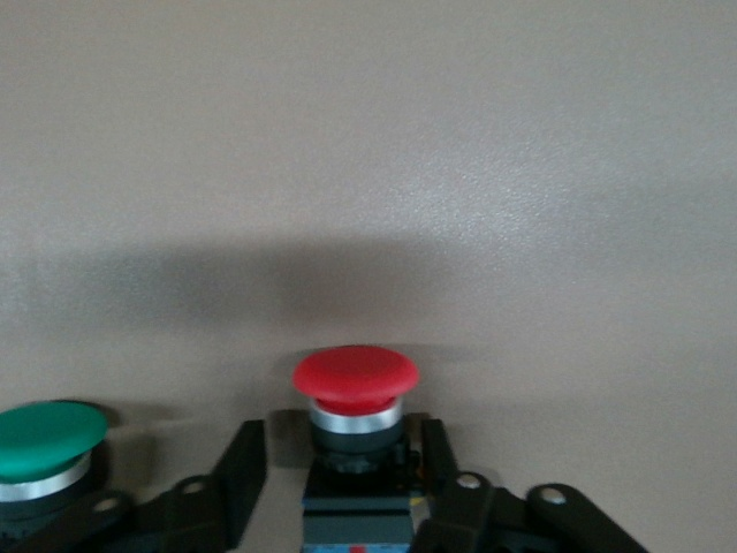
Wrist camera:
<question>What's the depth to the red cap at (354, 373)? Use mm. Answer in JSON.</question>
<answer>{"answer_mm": 142}</answer>
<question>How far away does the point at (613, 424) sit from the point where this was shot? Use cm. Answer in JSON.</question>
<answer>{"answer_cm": 16.2}</answer>
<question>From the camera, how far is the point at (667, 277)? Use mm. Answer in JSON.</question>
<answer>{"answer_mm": 158}</answer>
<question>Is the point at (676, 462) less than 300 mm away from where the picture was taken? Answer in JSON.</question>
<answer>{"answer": true}</answer>
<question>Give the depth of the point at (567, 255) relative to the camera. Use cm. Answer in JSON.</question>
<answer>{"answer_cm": 15.8}</answer>
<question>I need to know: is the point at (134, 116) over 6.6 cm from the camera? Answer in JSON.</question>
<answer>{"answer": true}</answer>
